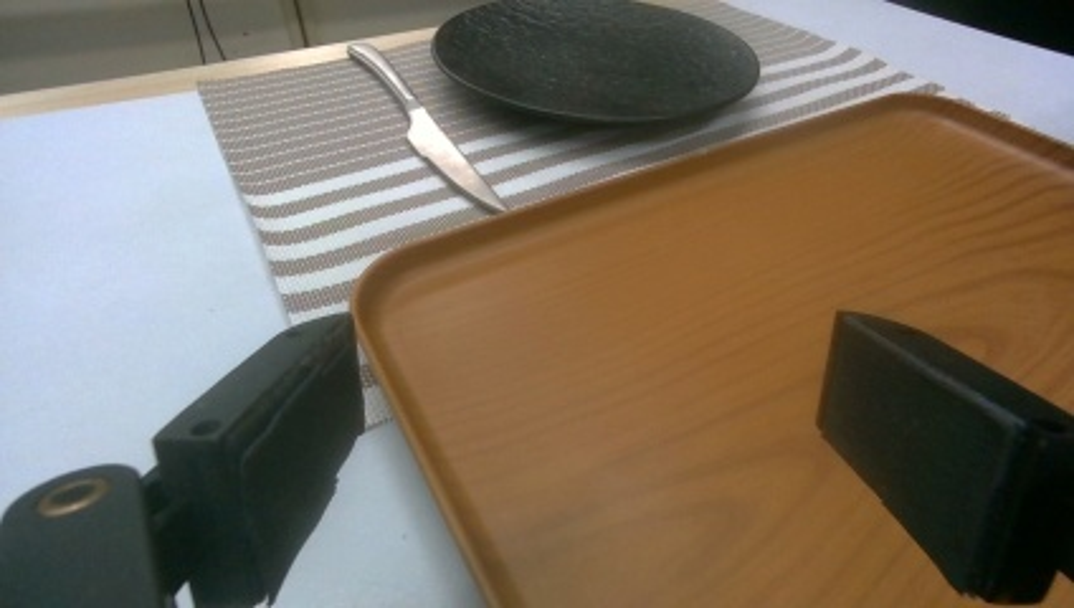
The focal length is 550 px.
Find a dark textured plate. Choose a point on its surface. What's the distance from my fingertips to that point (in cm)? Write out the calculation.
Where the fingertips would meet: at (584, 340), depth ≈ 11.4 cm
Dark textured plate: at (578, 59), depth ≈ 36.4 cm
Forward = object depth − fingertip depth = 36.4 − 11.4 = 25.0 cm
Right of the fingertips ≈ 1.8 cm
Down from the fingertips ≈ -17.0 cm
Total distance = √(forward² + right² + down²) = √(25.0² + 1.8² + (-17.0)²) = 30.3 cm
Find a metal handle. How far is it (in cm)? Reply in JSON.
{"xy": [363, 54], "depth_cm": 37.7}
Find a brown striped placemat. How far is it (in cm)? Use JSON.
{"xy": [345, 196], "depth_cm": 26.4}
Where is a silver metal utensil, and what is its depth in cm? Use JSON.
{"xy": [426, 138], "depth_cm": 30.1}
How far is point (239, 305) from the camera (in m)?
0.210
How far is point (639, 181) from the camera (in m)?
0.263
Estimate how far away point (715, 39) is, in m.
0.381
